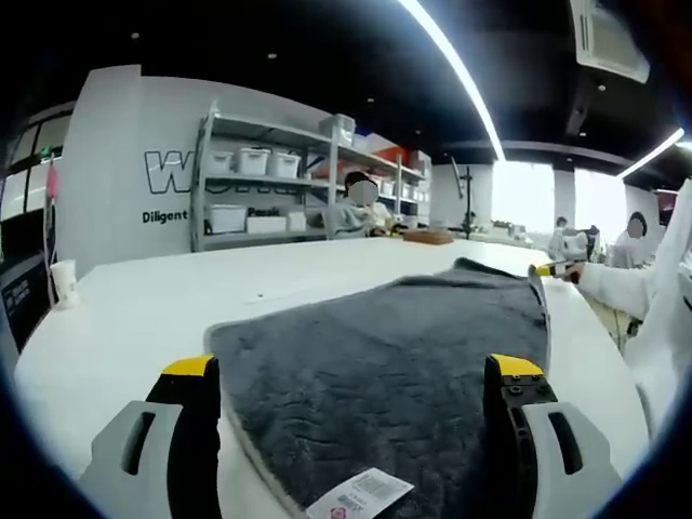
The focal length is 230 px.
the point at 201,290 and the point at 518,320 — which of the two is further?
the point at 201,290

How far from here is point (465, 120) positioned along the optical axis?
11.112 feet

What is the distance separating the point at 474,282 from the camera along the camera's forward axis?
46.8cm

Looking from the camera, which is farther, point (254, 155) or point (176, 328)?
point (254, 155)

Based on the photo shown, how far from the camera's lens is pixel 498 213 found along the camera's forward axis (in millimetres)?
5009

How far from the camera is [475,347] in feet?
0.733

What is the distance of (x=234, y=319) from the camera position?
11.12 inches

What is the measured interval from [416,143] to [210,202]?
4.606m

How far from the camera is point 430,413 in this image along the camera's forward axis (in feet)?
0.445

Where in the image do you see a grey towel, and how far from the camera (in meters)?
(400, 356), 0.218 meters

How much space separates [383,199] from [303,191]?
1658mm

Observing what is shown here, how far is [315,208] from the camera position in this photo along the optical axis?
123.35 inches

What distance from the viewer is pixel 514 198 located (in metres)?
4.688

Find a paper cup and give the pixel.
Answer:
(64, 288)

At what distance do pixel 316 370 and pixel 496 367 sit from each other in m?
0.155

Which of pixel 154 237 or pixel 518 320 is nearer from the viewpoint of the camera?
pixel 518 320

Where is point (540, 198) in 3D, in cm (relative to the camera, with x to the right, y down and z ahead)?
(475.5, -152.5, 415.2)

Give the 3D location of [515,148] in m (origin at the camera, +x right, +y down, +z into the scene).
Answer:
(3.985, -2.677, 4.019)

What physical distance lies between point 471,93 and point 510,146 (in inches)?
122.13
